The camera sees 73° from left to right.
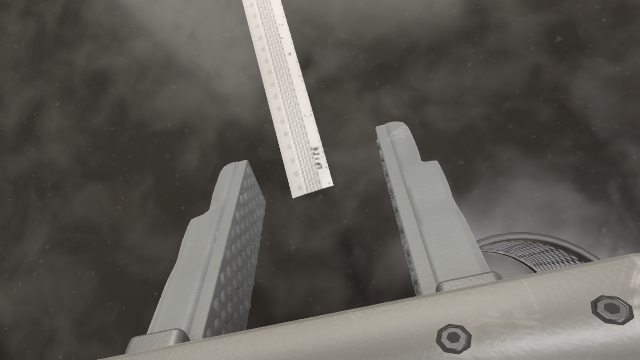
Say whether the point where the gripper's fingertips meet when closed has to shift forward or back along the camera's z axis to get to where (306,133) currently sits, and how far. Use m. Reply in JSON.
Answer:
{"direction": "forward", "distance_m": 0.142}

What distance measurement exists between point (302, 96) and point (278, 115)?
2.2cm

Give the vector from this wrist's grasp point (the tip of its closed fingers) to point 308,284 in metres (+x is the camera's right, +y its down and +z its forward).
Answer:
(-0.007, 0.072, 0.121)

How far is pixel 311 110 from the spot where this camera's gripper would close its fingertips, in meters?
0.153

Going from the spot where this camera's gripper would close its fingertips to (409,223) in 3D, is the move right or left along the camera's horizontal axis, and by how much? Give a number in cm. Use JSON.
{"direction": "right", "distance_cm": 2.2}

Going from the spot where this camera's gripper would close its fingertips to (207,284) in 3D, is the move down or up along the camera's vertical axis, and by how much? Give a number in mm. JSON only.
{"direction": "down", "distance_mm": 30}

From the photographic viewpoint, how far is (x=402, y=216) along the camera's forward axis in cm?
10.4

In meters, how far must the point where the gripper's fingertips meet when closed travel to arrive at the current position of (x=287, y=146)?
0.146

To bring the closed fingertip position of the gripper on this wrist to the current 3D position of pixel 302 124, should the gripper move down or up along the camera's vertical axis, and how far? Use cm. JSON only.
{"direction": "up", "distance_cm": 3.4}

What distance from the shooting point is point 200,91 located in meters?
0.324

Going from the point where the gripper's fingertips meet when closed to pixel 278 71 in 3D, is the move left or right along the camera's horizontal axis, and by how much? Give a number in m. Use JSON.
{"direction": "left", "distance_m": 0.029}

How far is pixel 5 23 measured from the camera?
0.381 meters

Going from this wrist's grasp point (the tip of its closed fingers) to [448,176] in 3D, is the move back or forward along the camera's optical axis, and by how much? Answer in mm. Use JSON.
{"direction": "forward", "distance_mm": 118}

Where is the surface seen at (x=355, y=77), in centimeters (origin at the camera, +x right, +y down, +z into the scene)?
(2.5, -7.2, 30.1)

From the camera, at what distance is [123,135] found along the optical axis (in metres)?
0.330

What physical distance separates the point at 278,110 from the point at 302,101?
0.72 inches

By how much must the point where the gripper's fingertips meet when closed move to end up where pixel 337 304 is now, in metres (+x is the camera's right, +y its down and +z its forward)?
(0.012, 0.083, 0.115)

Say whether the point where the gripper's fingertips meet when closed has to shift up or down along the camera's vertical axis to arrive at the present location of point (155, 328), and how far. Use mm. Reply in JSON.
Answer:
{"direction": "down", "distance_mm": 38}

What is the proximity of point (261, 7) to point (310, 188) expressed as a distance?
0.147 metres

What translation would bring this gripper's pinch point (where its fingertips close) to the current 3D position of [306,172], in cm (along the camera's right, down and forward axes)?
(-0.8, 0.0, 13.6)
